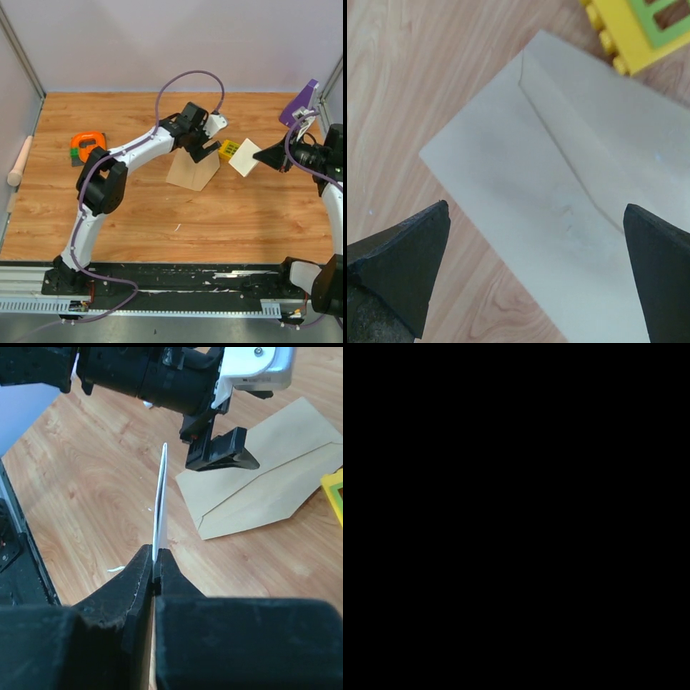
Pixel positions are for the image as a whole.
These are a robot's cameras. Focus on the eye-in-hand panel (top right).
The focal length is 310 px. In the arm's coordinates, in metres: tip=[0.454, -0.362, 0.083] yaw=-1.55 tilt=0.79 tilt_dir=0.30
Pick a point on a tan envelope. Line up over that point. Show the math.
Tan envelope: at (588, 171)
Where the gripper would land: (561, 187)
Offset right in the image ≈ 0.017 m
Offset up in the image ≈ 0.012 m
Image right, in the arm's axes = (cos(yaw), sin(yaw)) = (cos(-1.55), sin(-1.55)) = (0.021, -1.000)
Image up, in the arm's axes = (-sin(yaw), cos(yaw)) = (1.000, 0.021)
Move = offset right * image right + offset up * image up = 0.017 * (0.021, -1.000) + 0.012 * (1.000, 0.021) = (0.012, -0.017) m
Target = tip + move = (0.454, -0.362) + (0.012, -0.017) = (0.466, -0.379) m
Length of the move = sqrt(0.012^2 + (-0.017)^2) = 0.021 m
Already lined up (within 0.02 m)? 0.021 >= 0.02, so no
